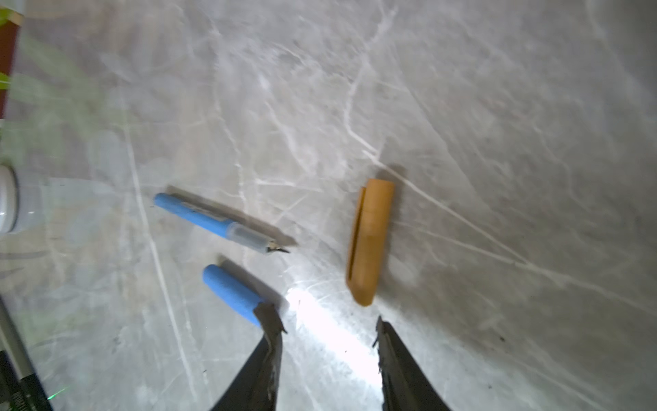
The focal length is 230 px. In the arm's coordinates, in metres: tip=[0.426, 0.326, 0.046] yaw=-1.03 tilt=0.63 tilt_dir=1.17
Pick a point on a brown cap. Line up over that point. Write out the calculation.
Brown cap: pixel (371, 245)
Where the gripper would land: (350, 304)
Offset right in the image ≈ 0.014 m
Offset up in the image ≈ 0.033 m
Image right, in the arm's axes = (cos(yaw), sin(yaw)) = (cos(-1.03), sin(-1.03)) = (0.515, -0.857)
Image up, in the arm's axes = (-sin(yaw), cos(yaw)) = (0.857, 0.515)
Move = offset right · image right + offset up · image up = 0.014 · (0.515, -0.857) + 0.033 · (0.857, 0.515) = (0.035, 0.005) m
Goal = tip + move = (0.426, 0.326) + (0.035, 0.005) = (0.461, 0.331) m
Length of the move = √(0.035² + 0.005²) = 0.035 m
Lined up before the move (within 0.02 m)? 0.035 ≥ 0.02, so no
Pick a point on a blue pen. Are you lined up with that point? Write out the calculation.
Blue pen: pixel (213, 220)
Where the gripper would land: (350, 304)
Offset right in the image ≈ -0.091 m
Offset up in the image ≈ 0.043 m
Image right, in the arm's axes = (cos(yaw), sin(yaw)) = (cos(-1.03), sin(-1.03)) = (0.515, -0.857)
Image up, in the arm's axes = (-sin(yaw), cos(yaw)) = (0.857, 0.515)
Move = offset right · image right + offset up · image up = -0.091 · (0.515, -0.857) + 0.043 · (0.857, 0.515) = (-0.010, 0.100) m
Goal = tip + move = (0.426, 0.326) + (-0.010, 0.100) = (0.416, 0.426) m
Length of the move = √((-0.010)² + 0.100²) = 0.100 m
Lined up (within 0.02 m)? 0.100 ≥ 0.02, so no
